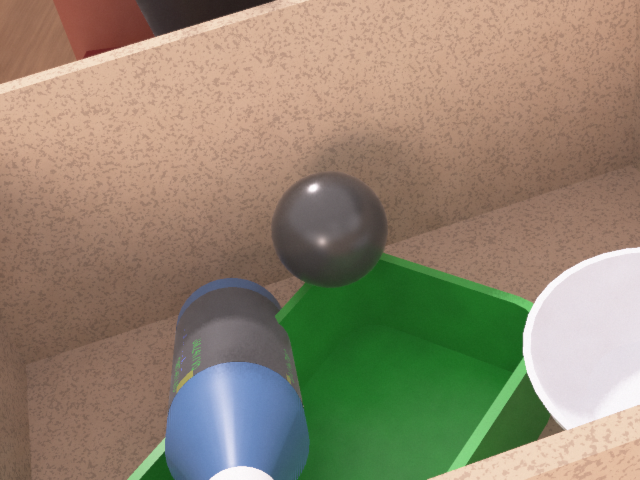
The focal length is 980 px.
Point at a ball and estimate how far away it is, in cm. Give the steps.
Location: (329, 229)
Edge pixels: (271, 229), (387, 229)
Size in pixels = 387 - 271 = 116 px
Physical size: about 5.5 cm
Depth = focal length * physical size / size in pixels = 980 * 5.5 / 116 = 46.5 cm
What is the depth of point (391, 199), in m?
0.561
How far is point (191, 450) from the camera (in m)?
0.367
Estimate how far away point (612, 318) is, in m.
0.435
